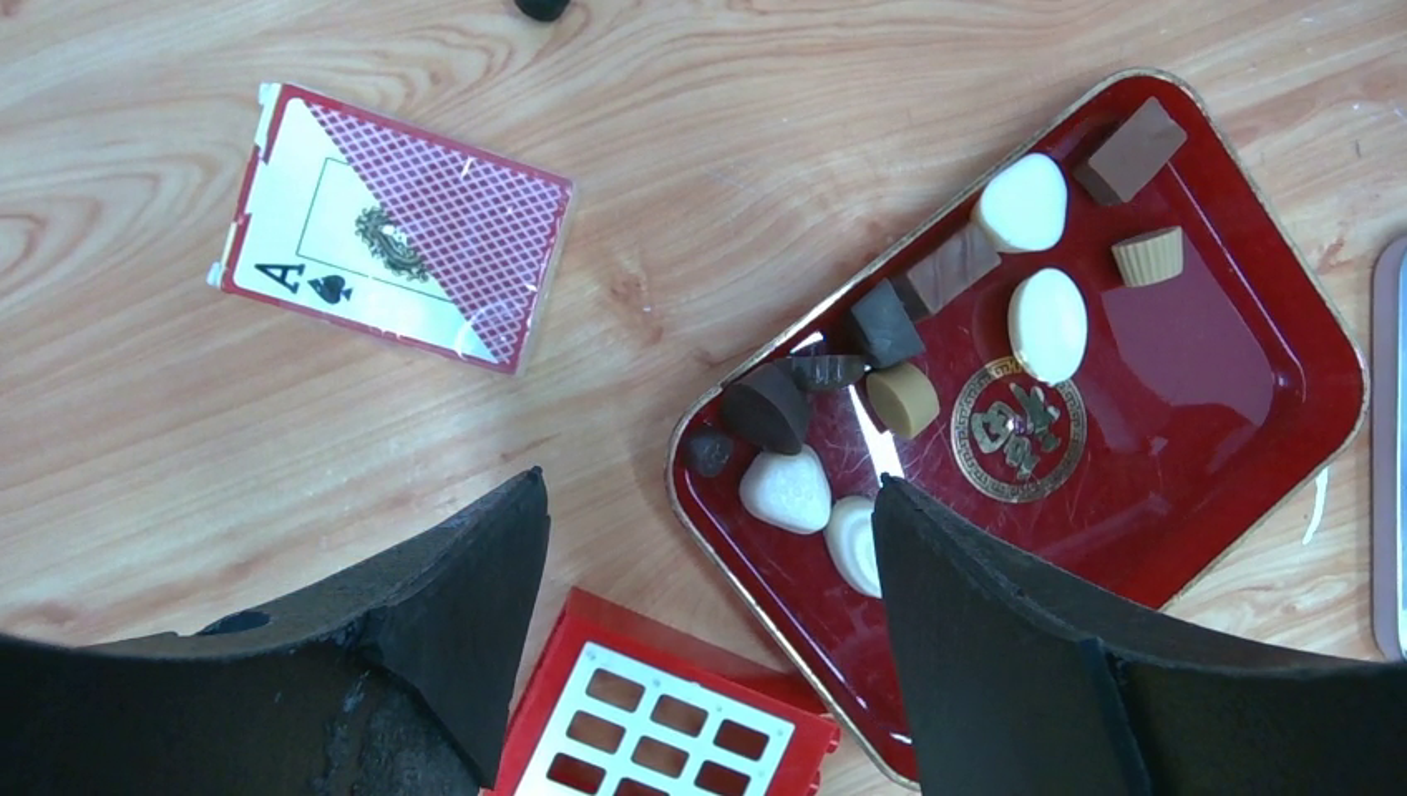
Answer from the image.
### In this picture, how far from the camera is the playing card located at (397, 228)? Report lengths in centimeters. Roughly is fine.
22

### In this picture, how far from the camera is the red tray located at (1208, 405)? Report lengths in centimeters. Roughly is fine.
28

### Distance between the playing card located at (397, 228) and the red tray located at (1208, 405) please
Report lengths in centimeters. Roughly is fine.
30

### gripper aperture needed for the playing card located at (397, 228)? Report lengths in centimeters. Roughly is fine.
6

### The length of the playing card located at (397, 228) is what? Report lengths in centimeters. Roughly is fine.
9

